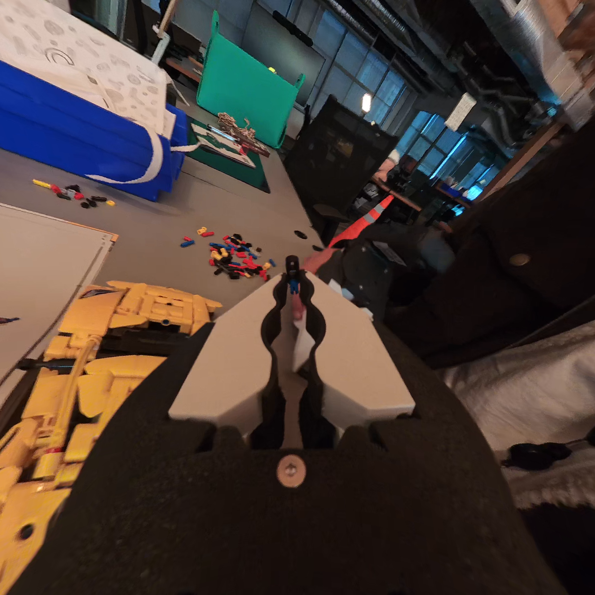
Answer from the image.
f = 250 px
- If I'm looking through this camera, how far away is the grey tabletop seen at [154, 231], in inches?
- I'd say 13.6 inches.
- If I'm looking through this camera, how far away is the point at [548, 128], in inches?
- I'd say 146.0 inches.
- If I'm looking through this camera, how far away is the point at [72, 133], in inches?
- I'd say 12.4 inches.
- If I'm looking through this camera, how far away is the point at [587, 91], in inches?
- I'd say 130.5 inches.
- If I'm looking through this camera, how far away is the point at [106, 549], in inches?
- I'd say 1.6 inches.
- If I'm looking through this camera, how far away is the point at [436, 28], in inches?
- I'd say 160.3 inches.
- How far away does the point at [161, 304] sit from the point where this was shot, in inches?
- Around 8.6 inches.
